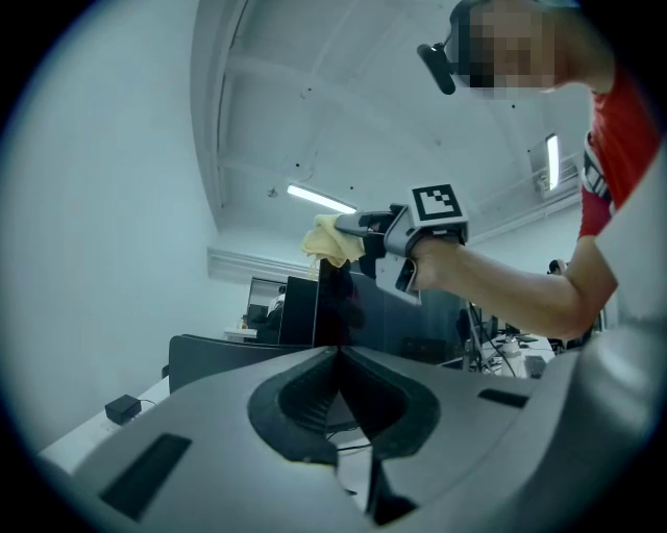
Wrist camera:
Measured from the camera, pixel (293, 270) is 3.26 m away.
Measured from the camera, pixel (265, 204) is 3.20 m away.
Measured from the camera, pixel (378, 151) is 2.12 m away.
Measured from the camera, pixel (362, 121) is 1.71 m away.
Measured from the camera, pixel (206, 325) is 2.43 m away.
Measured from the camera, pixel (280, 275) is 3.42 m away.
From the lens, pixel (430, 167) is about 2.20 m away.
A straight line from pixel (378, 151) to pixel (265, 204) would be 2.53 m long.
